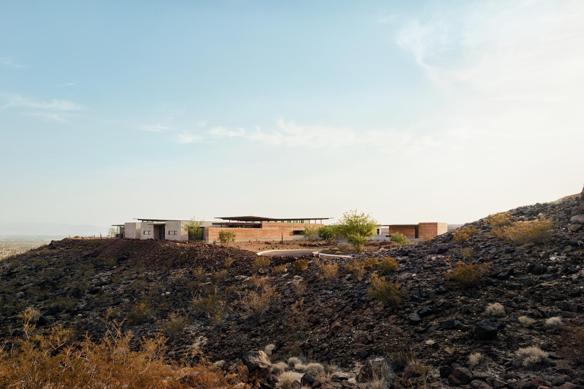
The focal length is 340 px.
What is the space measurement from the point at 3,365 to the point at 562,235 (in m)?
17.3

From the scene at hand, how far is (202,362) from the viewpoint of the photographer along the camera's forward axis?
10414 millimetres

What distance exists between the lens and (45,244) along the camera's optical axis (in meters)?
42.2

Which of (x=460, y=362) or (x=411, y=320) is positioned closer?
(x=460, y=362)

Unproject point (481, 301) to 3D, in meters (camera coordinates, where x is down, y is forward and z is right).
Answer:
(3.20, 10.22, 5.66)

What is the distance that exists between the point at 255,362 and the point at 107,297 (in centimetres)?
1312

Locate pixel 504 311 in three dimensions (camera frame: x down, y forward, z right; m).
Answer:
(3.23, 9.39, 5.85)

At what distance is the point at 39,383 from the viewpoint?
19.3ft

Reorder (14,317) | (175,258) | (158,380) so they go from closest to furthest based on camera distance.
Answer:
(158,380), (14,317), (175,258)

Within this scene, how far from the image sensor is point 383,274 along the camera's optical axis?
1456cm

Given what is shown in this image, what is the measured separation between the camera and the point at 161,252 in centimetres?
2425

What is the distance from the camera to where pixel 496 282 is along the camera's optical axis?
10977 millimetres

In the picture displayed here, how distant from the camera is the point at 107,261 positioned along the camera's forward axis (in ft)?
84.7

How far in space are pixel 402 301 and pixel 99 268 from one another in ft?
71.5

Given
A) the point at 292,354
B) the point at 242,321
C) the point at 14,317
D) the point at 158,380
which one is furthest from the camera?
the point at 14,317

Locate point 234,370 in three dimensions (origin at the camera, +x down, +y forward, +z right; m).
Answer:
(4.80, 9.30, -1.57)

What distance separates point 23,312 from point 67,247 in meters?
21.2

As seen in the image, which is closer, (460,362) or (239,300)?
(460,362)

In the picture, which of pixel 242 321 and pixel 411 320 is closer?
pixel 411 320

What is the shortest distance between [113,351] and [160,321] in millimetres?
4269

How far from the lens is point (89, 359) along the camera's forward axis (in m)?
7.26

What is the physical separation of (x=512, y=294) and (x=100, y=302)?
61.1 ft

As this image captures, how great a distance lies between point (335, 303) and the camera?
13.0m
